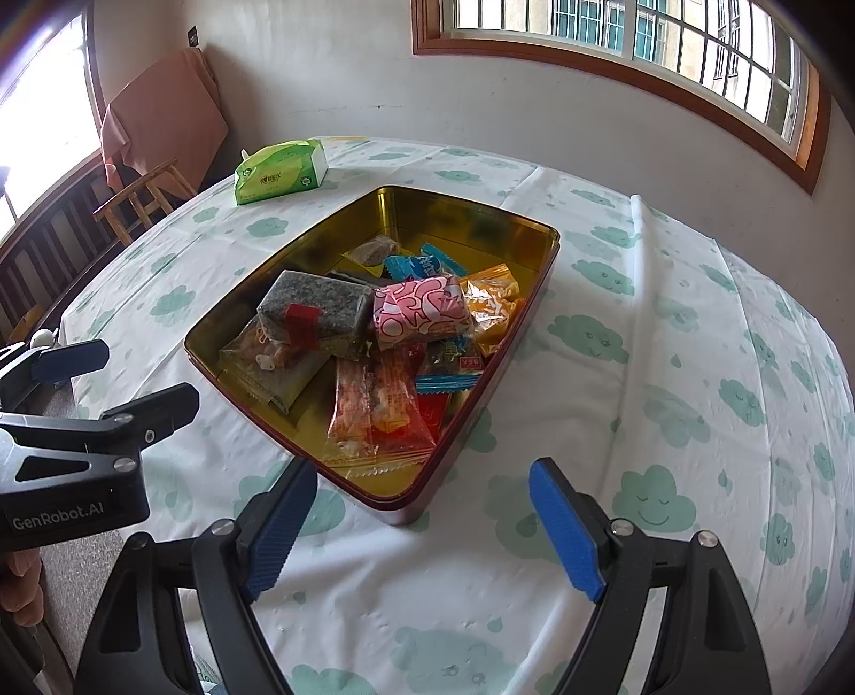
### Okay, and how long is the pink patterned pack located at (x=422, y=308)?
4.8 cm

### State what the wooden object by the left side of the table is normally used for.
Sitting on

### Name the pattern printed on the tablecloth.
Green clouds, some with smiling faces, and small drops

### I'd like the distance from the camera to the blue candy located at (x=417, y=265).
23.6 cm

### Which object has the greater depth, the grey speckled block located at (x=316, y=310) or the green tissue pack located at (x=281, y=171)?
the green tissue pack

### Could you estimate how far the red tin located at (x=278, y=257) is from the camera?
21.8 cm

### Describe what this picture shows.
A gold-coloured tray of wrapped snacks sits on a table with a cloud-print cloth, with black and blue gripper jaws in the foreground and a green pack near the wall.

